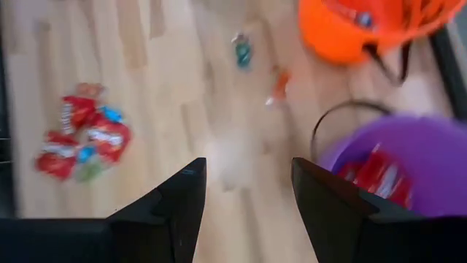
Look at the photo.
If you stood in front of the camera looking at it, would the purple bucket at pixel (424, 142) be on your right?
no

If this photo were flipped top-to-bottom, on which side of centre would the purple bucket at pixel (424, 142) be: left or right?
right

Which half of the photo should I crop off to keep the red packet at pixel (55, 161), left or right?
right

